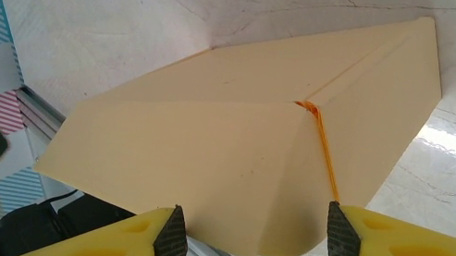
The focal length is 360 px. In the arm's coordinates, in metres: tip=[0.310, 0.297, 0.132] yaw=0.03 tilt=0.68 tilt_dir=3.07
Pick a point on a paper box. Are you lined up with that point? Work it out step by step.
Paper box: pixel (208, 133)
Spot straight below the gripper: (255, 224)
Gap right in the image ≈ -0.028 m
Gap up in the image ≈ 0.012 m
Image right, in the arm's axes = (cos(yaw), sin(yaw)) = (cos(0.03), sin(0.03)) = (1.000, 0.030)
Image up, in the arm's axes = (-sin(yaw), cos(yaw)) = (-0.030, 1.000)
Move = gap right × image right + gap up × image up = -0.028 × (1.000, 0.030) + 0.012 × (-0.030, 1.000) = (-0.028, 0.011) m
New position = tip + move = (0.310, 0.297) + (-0.028, 0.011) = (0.282, 0.308) m
Length of the move = √((-0.028)² + 0.011²) = 0.030 m
Lined up (within 0.02 m)? 0.030 ≥ 0.02, so no
